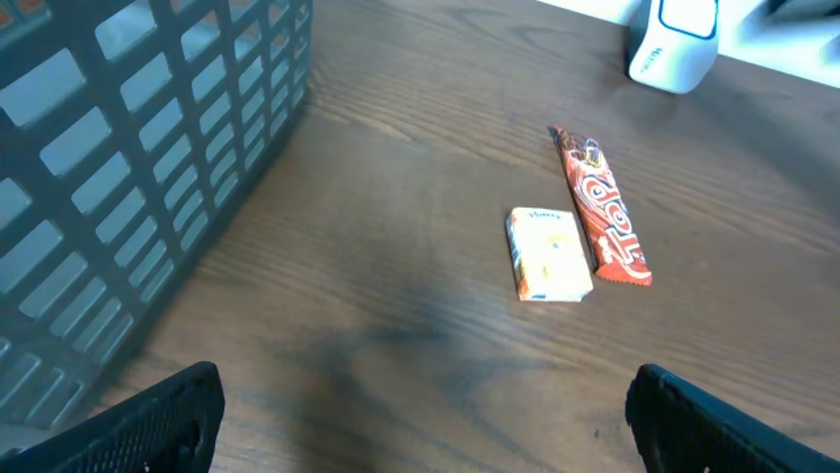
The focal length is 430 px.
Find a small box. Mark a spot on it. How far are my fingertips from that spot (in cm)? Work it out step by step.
Where the fingertips would meet: at (419, 388), depth ~ 9.5 cm
Small box: at (546, 250), depth ~ 32.6 cm
Ahead = object depth - fingertip depth = 32.6 - 9.5 = 23.1 cm
Right of the fingertips ~ 9.5 cm
Down from the fingertips ~ -2.4 cm
Straight-line distance = sqrt(ahead**2 + right**2 + down**2) = sqrt(23.1**2 + 9.5**2 + (-2.4)**2) = 25.1 cm
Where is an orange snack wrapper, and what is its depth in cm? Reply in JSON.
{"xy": [613, 241], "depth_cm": 35.8}
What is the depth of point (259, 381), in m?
0.264
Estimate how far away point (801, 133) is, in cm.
53.0
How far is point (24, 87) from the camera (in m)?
0.121
